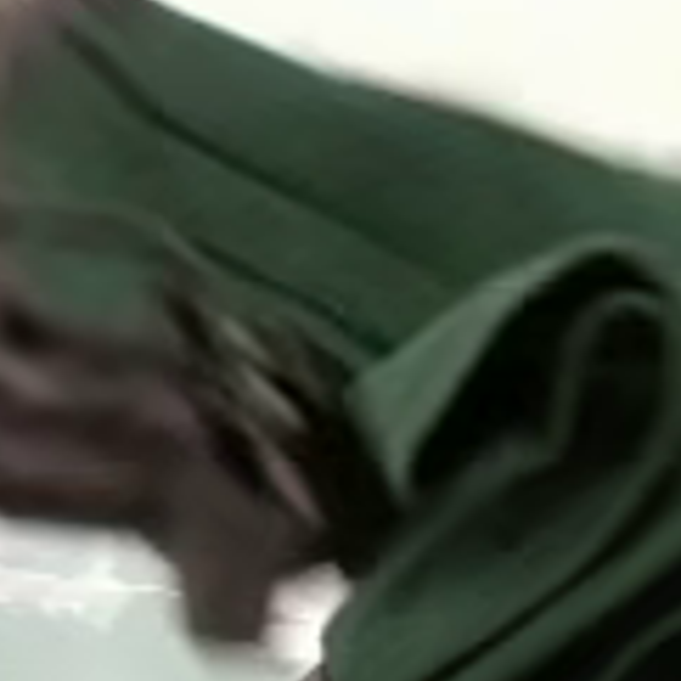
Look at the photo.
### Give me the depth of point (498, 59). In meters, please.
About 0.454 meters

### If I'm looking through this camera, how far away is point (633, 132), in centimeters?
About 42.7 centimeters

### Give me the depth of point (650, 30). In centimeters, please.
About 42.7 centimeters

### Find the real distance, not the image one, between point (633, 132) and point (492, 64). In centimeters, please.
About 5.8 centimeters

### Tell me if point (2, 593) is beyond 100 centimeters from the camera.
No

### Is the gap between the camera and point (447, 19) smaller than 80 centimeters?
Yes

